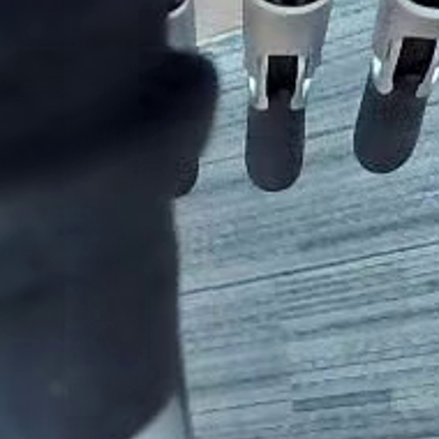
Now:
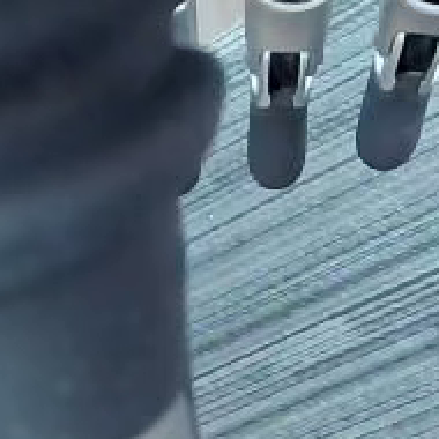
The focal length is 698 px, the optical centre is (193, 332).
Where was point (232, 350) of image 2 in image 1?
[360, 246]
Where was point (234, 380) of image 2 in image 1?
[359, 276]
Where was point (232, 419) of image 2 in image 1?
[348, 314]
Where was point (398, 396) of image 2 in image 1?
out of view
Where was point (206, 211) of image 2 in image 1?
hidden
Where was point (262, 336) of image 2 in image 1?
[405, 237]
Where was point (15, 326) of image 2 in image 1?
on the gripper
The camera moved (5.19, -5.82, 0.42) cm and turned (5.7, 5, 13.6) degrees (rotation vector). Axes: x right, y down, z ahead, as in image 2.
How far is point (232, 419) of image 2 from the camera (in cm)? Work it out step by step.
In image 1: (348, 314)
Lens distortion: small
Without the rotation = (348, 314) rotated by (-5.7, -5, -13.6) degrees = (285, 354)
Shift in y = 354 - 419 = -65 px
Pixels from centre = 354 - 332 = 22 px
Depth = (focal length * move down - pixels from centre * move ahead) / shift = (698 * (-5.82) - 22 * 0.42) / (-65) = (-4062.36 - 9.24) / (-65) = -4071.6 / (-65) = 62.6 cm
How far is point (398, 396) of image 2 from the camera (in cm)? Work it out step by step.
In image 1: out of view, so can't triangulate
Depth by eye ~ 57.9 cm
